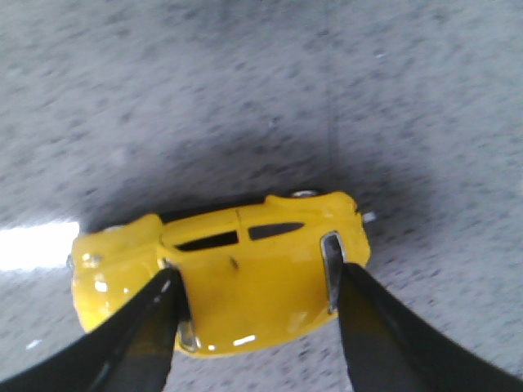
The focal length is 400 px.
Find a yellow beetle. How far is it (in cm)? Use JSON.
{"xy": [258, 265], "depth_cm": 11.5}
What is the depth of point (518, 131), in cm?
16.6
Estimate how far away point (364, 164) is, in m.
0.16
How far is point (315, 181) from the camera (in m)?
0.16
